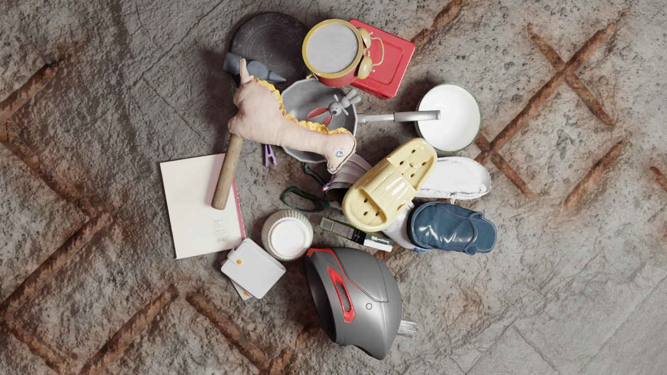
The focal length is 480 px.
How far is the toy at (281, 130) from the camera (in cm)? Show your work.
Opposite edges: (239, 69), (355, 150)
Real span ≈ 28.1 cm
Span in pixels = sqrt((355 - 239)^2 + (150 - 69)^2) = 141 px
Depth = focal length * real span / span in pixels = 480 * 28.1 / 141 = 95.7 cm
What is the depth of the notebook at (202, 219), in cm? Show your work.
Opposite edges: (194, 157), (211, 253)
Real span ≈ 21.0 cm
Span in pixels = sqrt((211 - 194)^2 + (253 - 157)^2) = 97 px
Depth = focal length * real span / span in pixels = 480 * 21.0 / 97 = 103.9 cm
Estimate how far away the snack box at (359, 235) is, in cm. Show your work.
Opposite edges: (320, 222), (392, 248)
Real span ≈ 16.0 cm
Span in pixels = sqrt((392 - 320)^2 + (248 - 222)^2) = 77 px
Depth = focal length * real span / span in pixels = 480 * 16.0 / 77 = 99.7 cm
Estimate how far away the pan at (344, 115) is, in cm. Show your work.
Opposite edges: (292, 84), (439, 119)
Real span ≈ 32.2 cm
Span in pixels = sqrt((439 - 292)^2 + (119 - 84)^2) = 151 px
Depth = focal length * real span / span in pixels = 480 * 32.2 / 151 = 102.4 cm
